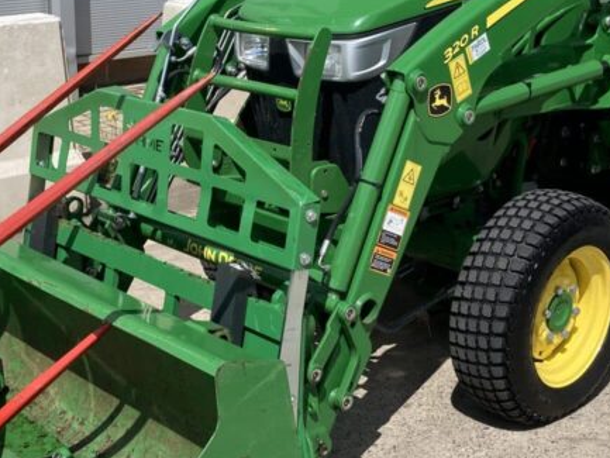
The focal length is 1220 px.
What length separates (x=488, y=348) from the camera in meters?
3.90

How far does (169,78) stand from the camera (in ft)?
14.6

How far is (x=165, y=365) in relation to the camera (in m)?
3.43

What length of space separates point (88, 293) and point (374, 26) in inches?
47.3

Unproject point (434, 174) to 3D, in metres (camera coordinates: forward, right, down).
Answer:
(3.82, 0.41, -0.17)

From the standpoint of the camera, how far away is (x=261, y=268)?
11.8 feet

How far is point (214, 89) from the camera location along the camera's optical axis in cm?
440

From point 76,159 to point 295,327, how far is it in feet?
10.8

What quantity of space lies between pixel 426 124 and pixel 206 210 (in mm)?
705

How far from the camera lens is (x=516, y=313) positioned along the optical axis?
3.86m

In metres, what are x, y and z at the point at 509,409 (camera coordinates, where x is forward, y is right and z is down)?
(4.03, 0.67, 0.59)

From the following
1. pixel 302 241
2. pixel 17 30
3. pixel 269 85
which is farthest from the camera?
pixel 17 30

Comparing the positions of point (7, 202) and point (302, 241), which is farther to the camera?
point (7, 202)

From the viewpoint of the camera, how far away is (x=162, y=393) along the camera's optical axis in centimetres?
351

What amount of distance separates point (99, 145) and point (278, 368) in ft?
3.70

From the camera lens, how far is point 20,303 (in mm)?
3967

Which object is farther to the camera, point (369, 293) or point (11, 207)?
point (11, 207)

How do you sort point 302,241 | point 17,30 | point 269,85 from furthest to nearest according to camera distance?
1. point 17,30
2. point 269,85
3. point 302,241

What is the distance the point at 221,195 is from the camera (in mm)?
4188

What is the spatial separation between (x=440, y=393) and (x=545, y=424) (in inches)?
17.4

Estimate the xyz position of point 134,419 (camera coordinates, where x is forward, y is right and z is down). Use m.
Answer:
(3.63, -0.50, 0.56)

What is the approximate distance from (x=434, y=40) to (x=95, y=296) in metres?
1.26
